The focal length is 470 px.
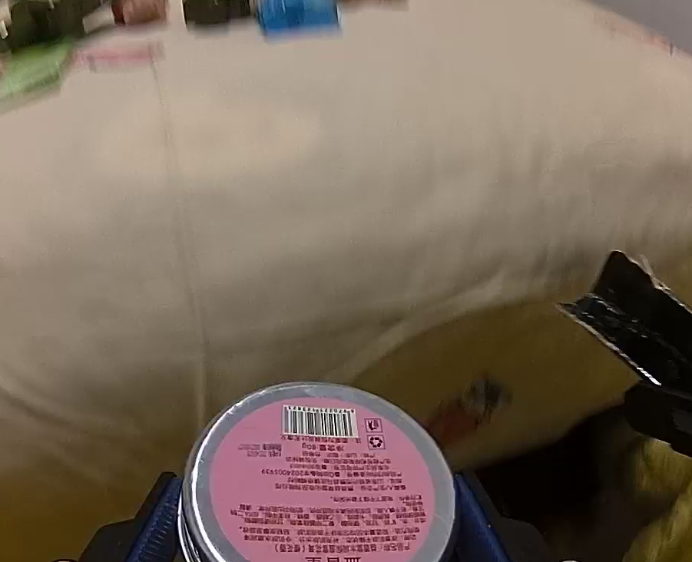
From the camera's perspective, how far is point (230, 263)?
137 mm

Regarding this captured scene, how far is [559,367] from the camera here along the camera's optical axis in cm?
23.5

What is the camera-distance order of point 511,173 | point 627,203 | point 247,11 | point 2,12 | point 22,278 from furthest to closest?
point 2,12
point 247,11
point 627,203
point 511,173
point 22,278

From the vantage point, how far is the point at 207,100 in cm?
16.7

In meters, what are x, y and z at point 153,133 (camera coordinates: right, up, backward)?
(-0.065, 0.054, -0.150)

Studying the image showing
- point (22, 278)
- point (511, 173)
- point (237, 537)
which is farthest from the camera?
point (511, 173)

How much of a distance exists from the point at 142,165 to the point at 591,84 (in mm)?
241

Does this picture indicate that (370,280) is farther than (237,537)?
Yes

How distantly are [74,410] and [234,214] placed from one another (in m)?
0.078

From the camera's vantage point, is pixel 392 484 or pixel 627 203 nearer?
pixel 392 484

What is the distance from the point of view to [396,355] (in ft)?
0.547

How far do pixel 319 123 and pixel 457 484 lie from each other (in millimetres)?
124

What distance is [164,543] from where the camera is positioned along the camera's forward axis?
0.087 m

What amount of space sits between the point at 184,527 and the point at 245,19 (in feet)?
0.909

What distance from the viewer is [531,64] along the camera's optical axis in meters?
0.238

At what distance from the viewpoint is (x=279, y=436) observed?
105 millimetres

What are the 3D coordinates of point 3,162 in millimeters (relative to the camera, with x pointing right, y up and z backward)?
(-125, 50, -139)

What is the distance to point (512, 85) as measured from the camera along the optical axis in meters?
0.207

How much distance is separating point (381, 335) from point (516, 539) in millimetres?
90

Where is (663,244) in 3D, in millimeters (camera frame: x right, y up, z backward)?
(166, 26, -208)

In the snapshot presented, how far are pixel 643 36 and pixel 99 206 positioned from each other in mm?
609

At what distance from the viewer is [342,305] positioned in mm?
150

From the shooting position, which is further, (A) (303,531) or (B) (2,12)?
(B) (2,12)
